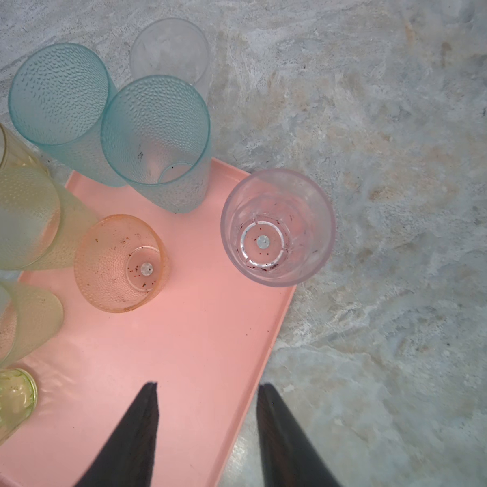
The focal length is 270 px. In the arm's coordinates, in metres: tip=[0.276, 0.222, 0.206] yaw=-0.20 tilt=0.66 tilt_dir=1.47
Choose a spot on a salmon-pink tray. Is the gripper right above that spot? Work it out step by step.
Salmon-pink tray: pixel (194, 342)
Going straight down, the gripper lands at: (219, 331)
Error right in the picture ≈ -0.026 m
Error up in the picture ≈ -0.009 m
Picture right, in the arm's axes = (cos(yaw), sin(yaw)) = (cos(-0.20), sin(-0.20)) = (0.980, -0.199)
Picture up, in the arm's axes = (-sin(yaw), cos(yaw)) = (0.199, 0.980)
Move = error right × picture right + error up × picture up = -0.026 × (0.980, -0.199) + (-0.009) × (0.199, 0.980) = (-0.027, -0.004) m
Target = tip + move = (0.276, 0.222) + (-0.027, -0.004) = (0.249, 0.218) m
Length of the move = √((-0.027)² + (-0.004)²) = 0.027 m
Lined up (within 0.02 m)? 0.027 ≥ 0.02, so no
